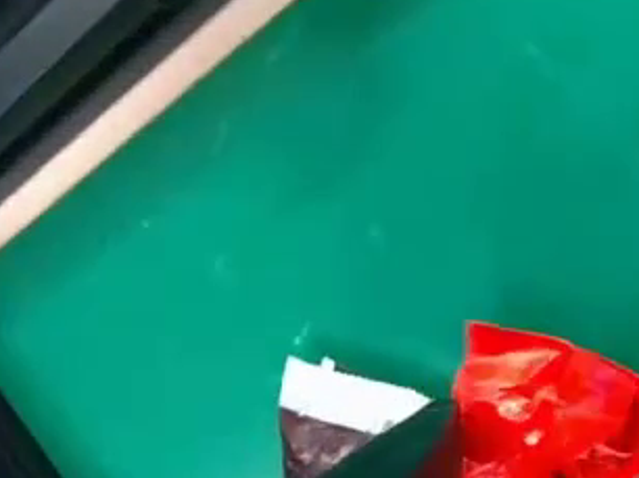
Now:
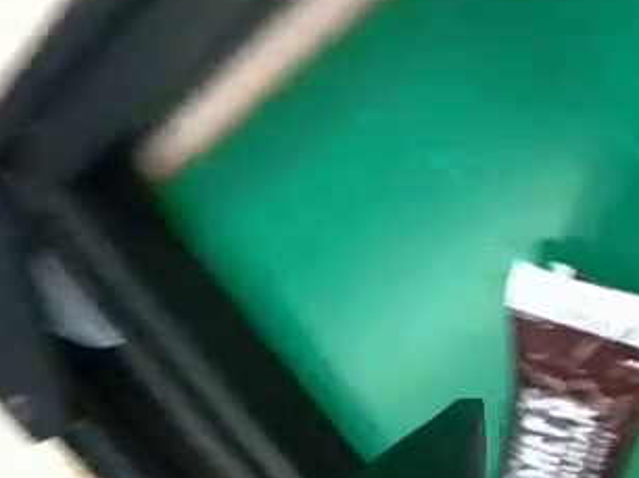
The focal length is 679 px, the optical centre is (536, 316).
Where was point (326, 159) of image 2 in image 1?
[118, 258]
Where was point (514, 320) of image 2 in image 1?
[285, 418]
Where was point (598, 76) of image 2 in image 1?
[364, 181]
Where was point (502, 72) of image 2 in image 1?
[280, 176]
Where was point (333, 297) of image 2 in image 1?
[117, 402]
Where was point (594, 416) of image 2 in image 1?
out of view
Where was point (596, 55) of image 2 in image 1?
[361, 162]
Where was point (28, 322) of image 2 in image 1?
out of view
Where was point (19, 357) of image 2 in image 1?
out of view
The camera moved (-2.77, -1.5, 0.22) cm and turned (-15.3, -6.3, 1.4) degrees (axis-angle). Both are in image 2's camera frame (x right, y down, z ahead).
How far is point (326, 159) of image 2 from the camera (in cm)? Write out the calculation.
Match in image 1: (118, 258)
Lens distortion: small
With the camera's turn undone = (118, 258) rotated by (15.3, 6.3, -1.4) degrees = (192, 85)
Parallax in x = 192 - 326 = -134 px
Pixels from centre = 192 - 536 = -344 px
Depth = (focal length * move right - pixels from centre * move ahead) / parallax = (679 * (-2.77) - (-344) * 0.22) / (-134) = (-1880.83 - (-75.68)) / (-134) = -1805.15 / (-134) = 13.5 cm
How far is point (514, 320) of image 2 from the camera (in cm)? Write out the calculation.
Match in image 1: (285, 418)
Lens distortion: small
With the camera's turn undone = (285, 418) rotated by (15.3, 6.3, -1.4) degrees = (369, 240)
Parallax in x = 369 - 514 = -145 px
Pixels from centre = 369 - 536 = -167 px
Depth = (focal length * move right - pixels from centre * move ahead) / parallax = (679 * (-2.77) - (-167) * 0.22) / (-145) = (-1880.83 - (-36.74)) / (-145) = -1844.09 / (-145) = 12.7 cm
